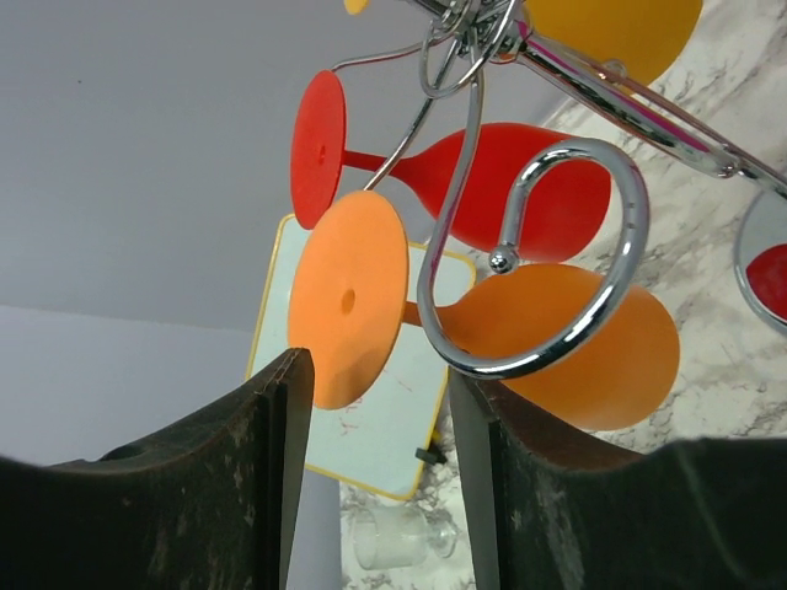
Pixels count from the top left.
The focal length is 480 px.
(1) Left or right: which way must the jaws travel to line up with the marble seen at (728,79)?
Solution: Right.
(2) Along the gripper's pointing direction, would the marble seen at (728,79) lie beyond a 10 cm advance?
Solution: Yes.
